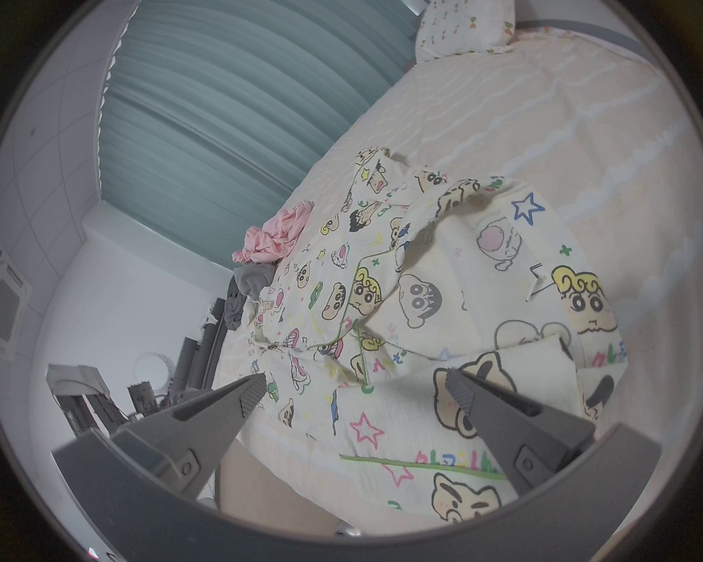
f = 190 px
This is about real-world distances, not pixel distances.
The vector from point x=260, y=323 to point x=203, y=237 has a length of 224.1 centimetres.
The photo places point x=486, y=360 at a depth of 8.4 centimetres.
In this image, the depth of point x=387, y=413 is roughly 10.8 centimetres.
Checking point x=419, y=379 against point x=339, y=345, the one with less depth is point x=419, y=379.
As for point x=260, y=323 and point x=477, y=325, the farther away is point x=260, y=323.
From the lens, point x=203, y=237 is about 192.6 centimetres away.
